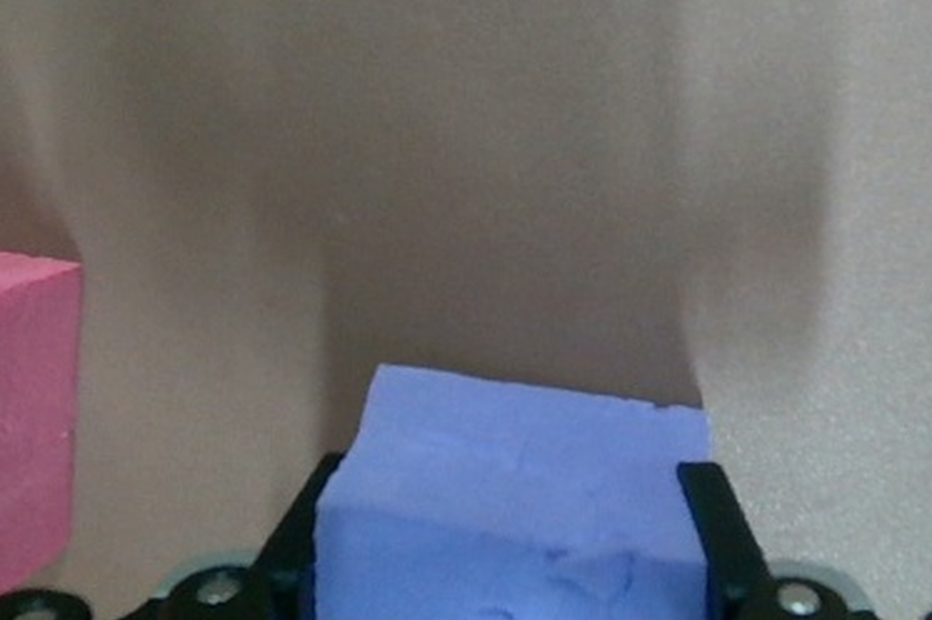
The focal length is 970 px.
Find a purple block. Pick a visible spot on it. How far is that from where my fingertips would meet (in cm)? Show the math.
Where the fingertips would meet: at (524, 539), depth ≈ 16.4 cm
Purple block: at (505, 588), depth ≈ 12.3 cm
Ahead = object depth - fingertip depth = 12.3 - 16.4 = -4.1 cm
Right of the fingertips ≈ 0.0 cm
Down from the fingertips ≈ -0.9 cm
Total distance = sqrt(ahead^2 + right^2 + down^2) = sqrt((-4.1)^2 + 0.0^2 + (-0.9)^2) = 4.2 cm
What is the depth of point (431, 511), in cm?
12.5
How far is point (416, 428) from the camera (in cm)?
14.9
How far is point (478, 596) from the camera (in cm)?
12.3
